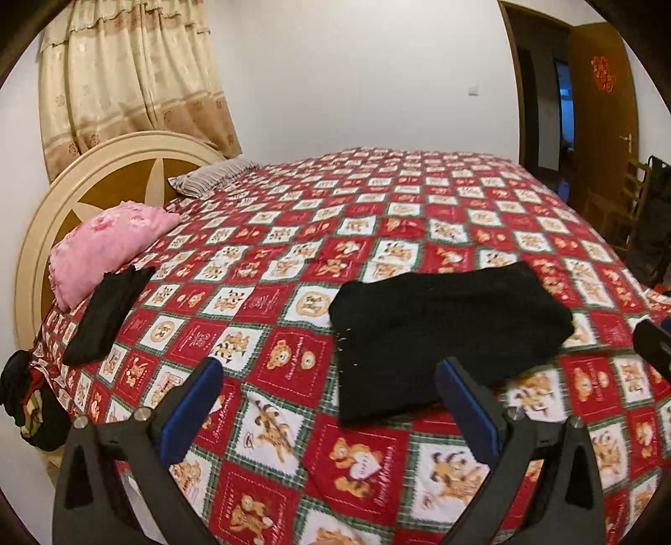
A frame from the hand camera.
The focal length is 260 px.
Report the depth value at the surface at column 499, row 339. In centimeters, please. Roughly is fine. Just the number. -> 24
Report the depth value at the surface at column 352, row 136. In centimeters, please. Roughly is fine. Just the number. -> 186
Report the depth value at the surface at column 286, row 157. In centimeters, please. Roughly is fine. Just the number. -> 203
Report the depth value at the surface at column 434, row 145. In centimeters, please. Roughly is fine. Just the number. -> 179
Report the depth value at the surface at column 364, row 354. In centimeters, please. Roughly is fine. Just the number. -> 27
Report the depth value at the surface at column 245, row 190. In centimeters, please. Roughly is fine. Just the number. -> 106
